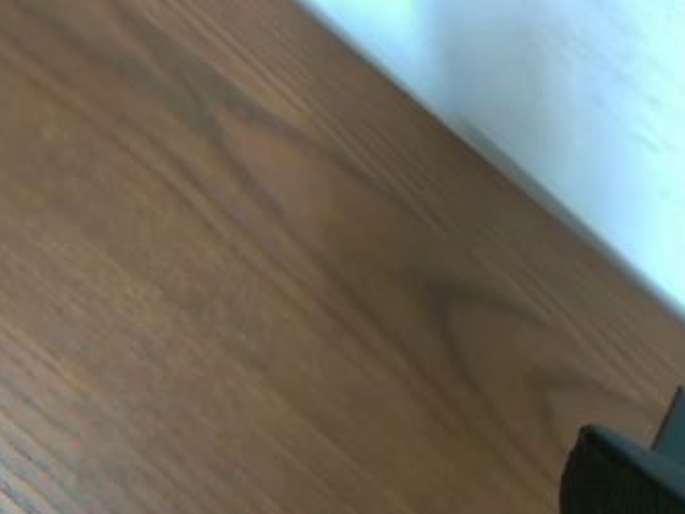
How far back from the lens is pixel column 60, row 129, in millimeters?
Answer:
382
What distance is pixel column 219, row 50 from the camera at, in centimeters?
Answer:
42.5
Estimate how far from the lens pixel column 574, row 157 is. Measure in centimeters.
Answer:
44.9
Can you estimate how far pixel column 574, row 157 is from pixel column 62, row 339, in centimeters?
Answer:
33.4
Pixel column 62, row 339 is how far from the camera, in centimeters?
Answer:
36.1
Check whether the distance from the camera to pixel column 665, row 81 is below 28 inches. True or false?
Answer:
true
